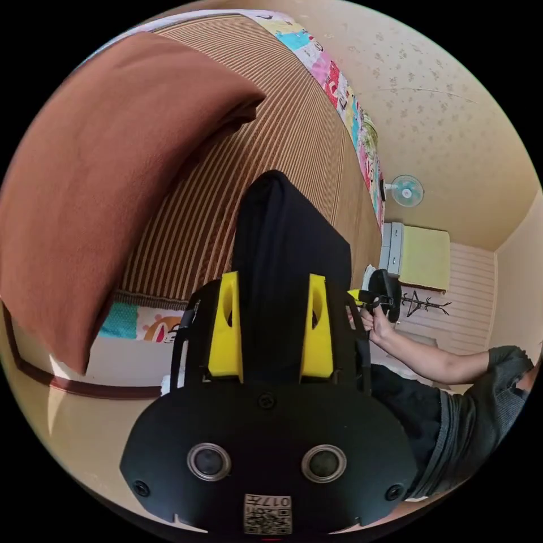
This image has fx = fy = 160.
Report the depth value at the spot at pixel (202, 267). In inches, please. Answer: Around 8.1 inches.
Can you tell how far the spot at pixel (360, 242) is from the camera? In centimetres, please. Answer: Around 81.4 centimetres.
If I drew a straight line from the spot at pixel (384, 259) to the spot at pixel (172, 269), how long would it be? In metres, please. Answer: Around 2.939 metres.
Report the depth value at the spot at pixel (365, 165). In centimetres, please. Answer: Around 79.7 centimetres.
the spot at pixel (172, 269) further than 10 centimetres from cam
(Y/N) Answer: Y.
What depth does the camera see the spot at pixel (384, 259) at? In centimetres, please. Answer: Around 233.0 centimetres.
